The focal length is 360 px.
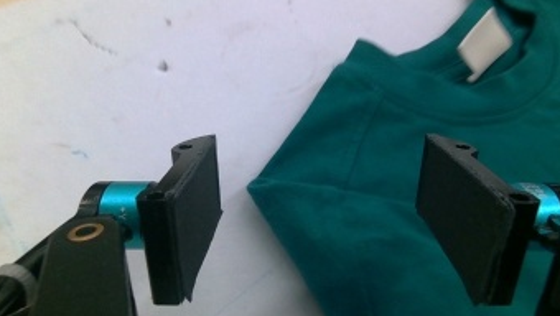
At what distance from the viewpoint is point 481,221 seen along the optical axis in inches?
3.02

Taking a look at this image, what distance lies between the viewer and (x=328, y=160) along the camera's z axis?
0.152 metres

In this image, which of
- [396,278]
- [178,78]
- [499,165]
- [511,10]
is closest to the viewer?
[396,278]

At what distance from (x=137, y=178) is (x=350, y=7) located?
0.154 m

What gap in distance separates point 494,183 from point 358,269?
6.7 centimetres

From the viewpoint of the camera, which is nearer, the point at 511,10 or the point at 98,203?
the point at 98,203

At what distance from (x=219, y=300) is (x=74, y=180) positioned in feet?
0.261

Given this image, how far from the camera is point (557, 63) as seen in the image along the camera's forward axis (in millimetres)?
187

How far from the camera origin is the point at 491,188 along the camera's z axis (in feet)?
0.245

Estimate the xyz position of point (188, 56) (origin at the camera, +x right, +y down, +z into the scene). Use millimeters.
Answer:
(-48, -53, 187)

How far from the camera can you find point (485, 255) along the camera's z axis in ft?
0.248

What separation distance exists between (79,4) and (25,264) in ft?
0.607

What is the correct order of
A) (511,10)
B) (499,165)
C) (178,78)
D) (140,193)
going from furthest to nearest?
1. (511,10)
2. (178,78)
3. (499,165)
4. (140,193)

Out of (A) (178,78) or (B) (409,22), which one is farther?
(B) (409,22)

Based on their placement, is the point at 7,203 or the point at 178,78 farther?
the point at 178,78

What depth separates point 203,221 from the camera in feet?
0.308

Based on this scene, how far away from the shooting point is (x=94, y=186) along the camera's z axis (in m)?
0.087

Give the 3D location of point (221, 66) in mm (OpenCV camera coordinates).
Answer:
(-30, -47, 184)

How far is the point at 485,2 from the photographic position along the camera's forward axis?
20.5 cm

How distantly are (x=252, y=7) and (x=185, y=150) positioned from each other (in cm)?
14.0

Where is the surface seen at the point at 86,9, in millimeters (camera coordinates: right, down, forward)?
(-109, -84, 201)

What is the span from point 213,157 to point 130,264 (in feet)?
0.164

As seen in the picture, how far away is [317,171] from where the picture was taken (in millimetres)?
150
